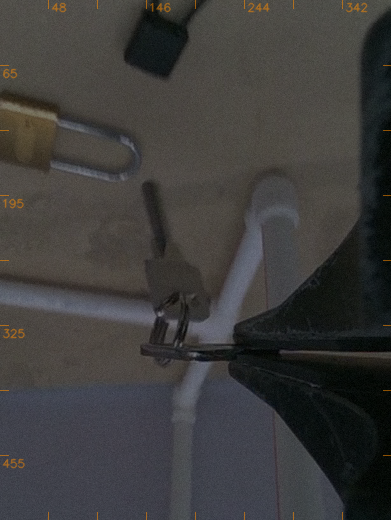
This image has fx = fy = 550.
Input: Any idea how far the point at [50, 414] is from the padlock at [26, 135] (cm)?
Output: 48.0 cm
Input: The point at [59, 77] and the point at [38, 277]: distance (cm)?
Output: 23.4 cm
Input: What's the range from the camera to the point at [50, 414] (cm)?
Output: 76.6 cm
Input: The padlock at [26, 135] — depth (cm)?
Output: 41.6 cm
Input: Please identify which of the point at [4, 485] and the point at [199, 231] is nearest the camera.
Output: The point at [199, 231]
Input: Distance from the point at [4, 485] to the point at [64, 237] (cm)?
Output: 39.4 cm
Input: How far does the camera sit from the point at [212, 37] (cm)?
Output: 37.9 cm
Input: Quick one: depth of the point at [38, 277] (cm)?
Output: 56.6 cm
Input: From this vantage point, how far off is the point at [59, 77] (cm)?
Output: 39.8 cm
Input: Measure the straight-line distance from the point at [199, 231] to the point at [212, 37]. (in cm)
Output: 18.2 cm
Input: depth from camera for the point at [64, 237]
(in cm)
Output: 52.4 cm
